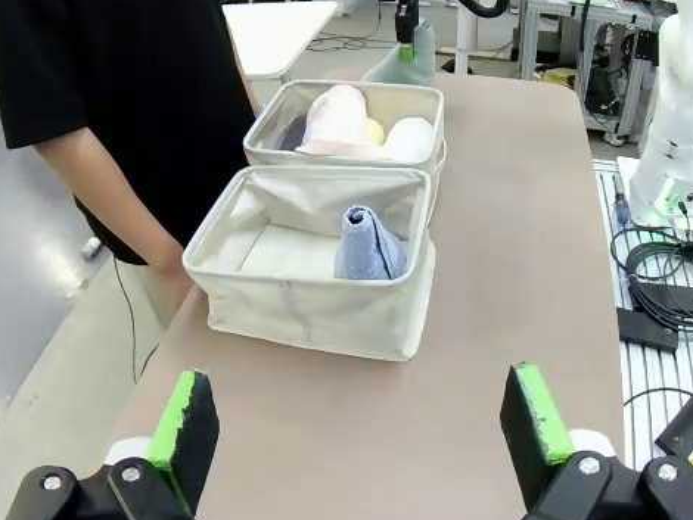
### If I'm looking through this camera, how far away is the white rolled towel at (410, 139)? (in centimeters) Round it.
82 centimeters

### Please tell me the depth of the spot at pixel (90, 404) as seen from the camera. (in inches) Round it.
65 inches

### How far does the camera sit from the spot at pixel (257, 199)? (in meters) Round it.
0.78 meters

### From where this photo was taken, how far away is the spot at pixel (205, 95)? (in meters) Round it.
0.77 meters

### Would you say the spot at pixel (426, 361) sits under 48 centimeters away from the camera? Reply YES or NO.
NO

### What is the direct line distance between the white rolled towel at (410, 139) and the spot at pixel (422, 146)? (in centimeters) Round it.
2 centimeters

